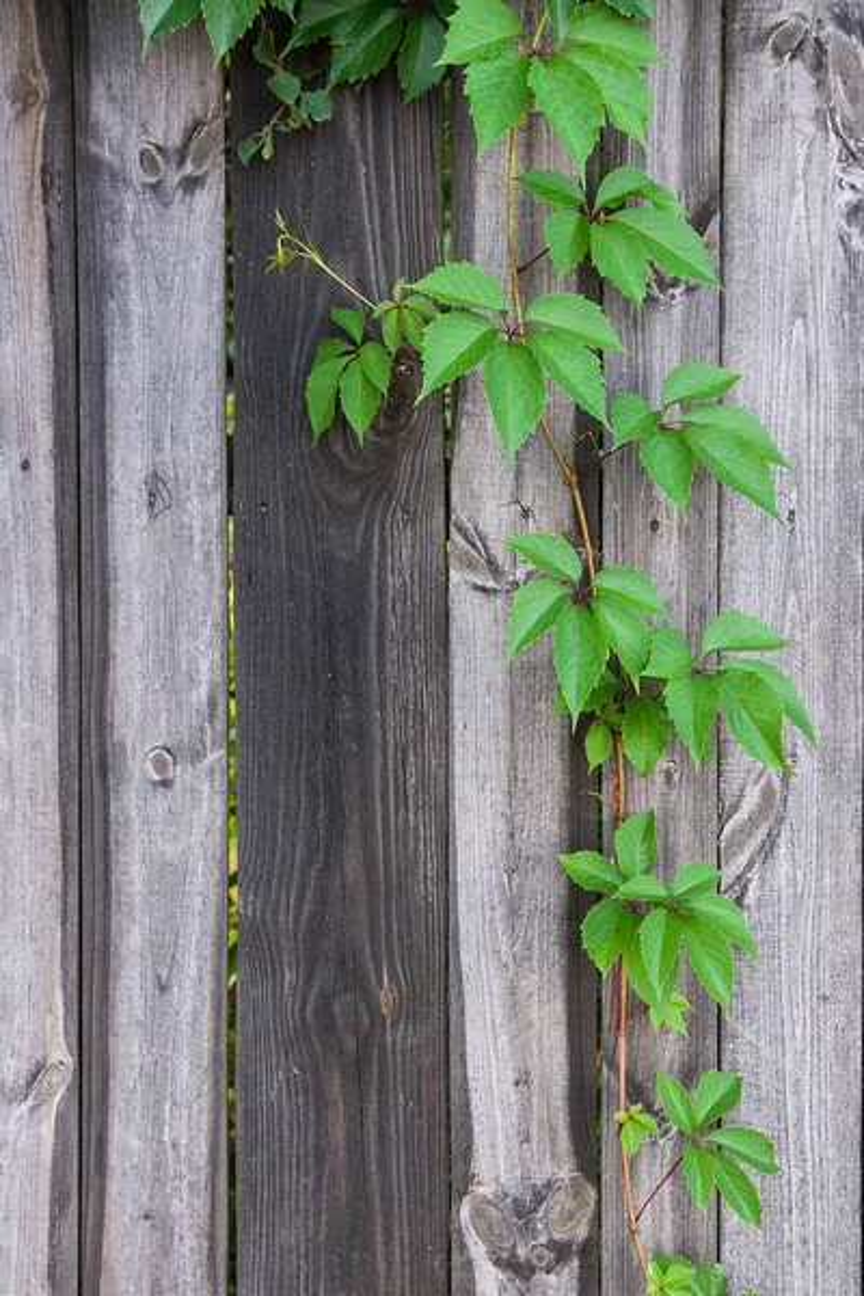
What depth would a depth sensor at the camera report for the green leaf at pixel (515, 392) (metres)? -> approx. 1.16m
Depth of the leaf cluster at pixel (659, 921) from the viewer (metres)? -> approx. 1.21m
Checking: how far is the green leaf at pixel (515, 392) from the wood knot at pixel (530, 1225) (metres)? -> approx. 0.60m
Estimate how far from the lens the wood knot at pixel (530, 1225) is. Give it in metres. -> approx. 1.30m
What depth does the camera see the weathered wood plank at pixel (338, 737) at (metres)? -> approx. 1.29m
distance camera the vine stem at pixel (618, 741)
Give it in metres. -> approx. 1.28m
